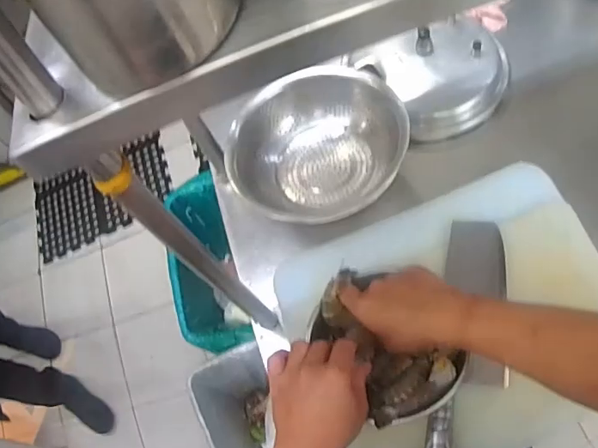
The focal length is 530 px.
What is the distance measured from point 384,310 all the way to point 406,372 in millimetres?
78

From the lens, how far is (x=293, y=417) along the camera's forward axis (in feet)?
1.51

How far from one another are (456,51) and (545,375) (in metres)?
0.55

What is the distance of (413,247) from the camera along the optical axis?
2.160 feet

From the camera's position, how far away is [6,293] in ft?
6.30

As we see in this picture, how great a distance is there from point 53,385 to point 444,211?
1.66 m

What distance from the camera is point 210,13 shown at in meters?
0.26

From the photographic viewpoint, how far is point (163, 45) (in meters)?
0.26

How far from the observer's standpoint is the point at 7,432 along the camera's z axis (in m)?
1.72

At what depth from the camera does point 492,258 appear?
626 millimetres

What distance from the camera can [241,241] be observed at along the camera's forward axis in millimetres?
763

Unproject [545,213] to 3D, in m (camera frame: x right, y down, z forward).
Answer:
(0.319, -0.006, 0.638)

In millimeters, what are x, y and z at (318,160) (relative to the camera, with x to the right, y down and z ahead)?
(29, -93, 768)

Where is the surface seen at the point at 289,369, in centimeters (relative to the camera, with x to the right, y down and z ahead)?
(-1.2, 14.2, 50.2)

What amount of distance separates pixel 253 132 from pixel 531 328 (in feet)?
1.55

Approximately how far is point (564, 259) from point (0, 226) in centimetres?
218.5

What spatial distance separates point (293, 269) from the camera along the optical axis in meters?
0.68
